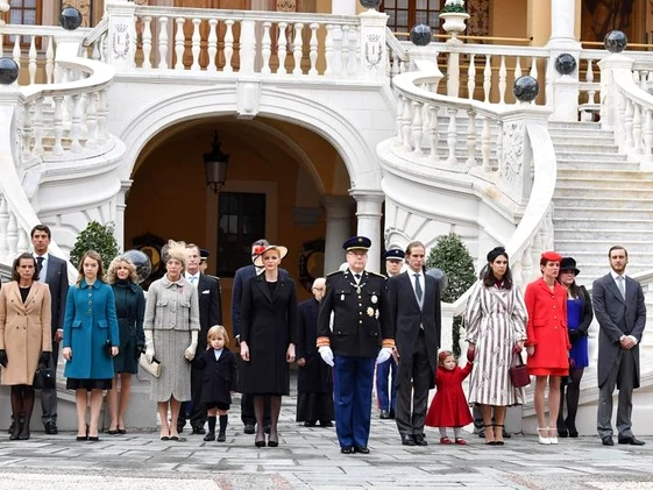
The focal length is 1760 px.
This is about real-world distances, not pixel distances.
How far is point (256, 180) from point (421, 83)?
251 inches

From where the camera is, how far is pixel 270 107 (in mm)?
22626

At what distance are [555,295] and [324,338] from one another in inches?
84.1

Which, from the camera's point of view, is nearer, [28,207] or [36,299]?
[36,299]

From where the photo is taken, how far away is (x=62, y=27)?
23332 millimetres

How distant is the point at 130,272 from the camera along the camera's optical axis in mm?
14267

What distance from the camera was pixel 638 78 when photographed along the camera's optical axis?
23.2 metres

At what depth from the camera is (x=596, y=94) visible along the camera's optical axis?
999 inches

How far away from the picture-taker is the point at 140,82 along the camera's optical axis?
22221mm

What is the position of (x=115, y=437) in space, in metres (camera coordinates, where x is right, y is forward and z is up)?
(-1.68, 14.02, -1.53)

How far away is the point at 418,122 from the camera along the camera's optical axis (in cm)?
2112

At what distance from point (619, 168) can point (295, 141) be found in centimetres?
544

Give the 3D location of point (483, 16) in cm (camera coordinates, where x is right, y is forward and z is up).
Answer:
(260, 2911, 378)

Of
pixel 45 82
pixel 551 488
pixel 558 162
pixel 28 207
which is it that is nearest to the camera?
pixel 551 488

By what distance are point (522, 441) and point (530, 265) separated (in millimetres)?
3421

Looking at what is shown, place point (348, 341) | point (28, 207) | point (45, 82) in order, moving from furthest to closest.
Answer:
point (45, 82)
point (28, 207)
point (348, 341)

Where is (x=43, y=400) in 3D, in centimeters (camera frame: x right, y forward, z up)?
(-229, 1422, -126)

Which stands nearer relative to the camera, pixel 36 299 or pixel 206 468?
pixel 206 468

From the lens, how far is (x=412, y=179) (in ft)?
68.8

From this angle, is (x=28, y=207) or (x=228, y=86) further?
(x=228, y=86)

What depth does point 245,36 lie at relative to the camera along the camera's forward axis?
22.5 m

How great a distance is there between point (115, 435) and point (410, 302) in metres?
2.65

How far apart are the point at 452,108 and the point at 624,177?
215cm
